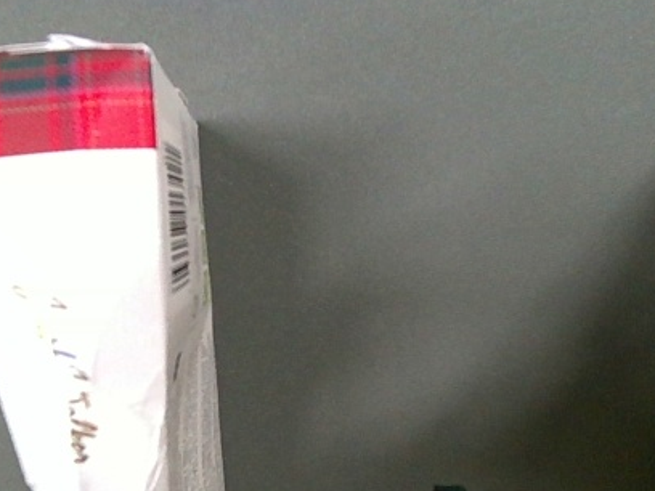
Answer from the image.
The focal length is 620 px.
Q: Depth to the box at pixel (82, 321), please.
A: 0.100 m
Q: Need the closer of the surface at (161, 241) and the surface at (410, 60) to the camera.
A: The surface at (161, 241)
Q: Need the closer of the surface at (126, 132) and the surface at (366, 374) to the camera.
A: The surface at (126, 132)
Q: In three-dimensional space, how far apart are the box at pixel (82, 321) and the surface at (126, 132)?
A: 0.032 m
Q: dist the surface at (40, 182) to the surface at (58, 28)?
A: 0.121 m
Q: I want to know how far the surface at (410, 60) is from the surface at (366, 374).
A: 0.105 m
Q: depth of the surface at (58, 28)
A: 0.197 m
